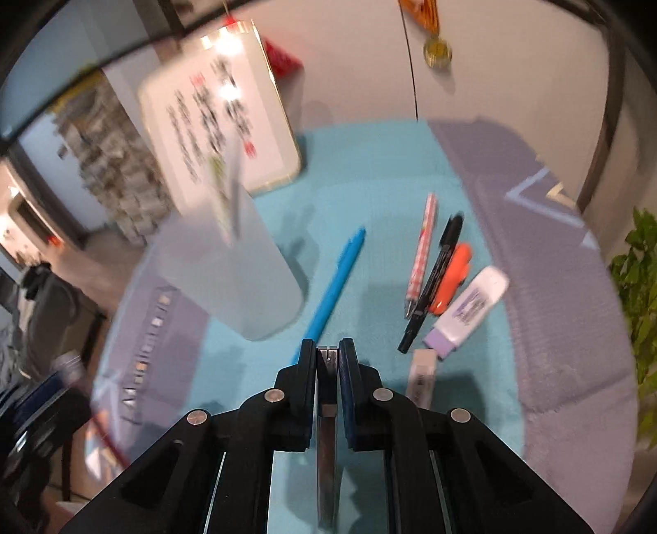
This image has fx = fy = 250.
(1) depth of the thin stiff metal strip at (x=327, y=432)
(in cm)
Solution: approx. 8.9 centimeters
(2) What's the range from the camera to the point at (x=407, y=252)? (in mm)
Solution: approx. 209 millimeters
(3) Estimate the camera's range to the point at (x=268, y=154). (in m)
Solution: approx. 0.294 meters
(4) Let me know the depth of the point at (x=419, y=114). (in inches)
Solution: approx. 18.9 inches
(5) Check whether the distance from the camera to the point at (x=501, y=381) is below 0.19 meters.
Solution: yes
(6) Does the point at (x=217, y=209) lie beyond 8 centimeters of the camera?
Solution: yes
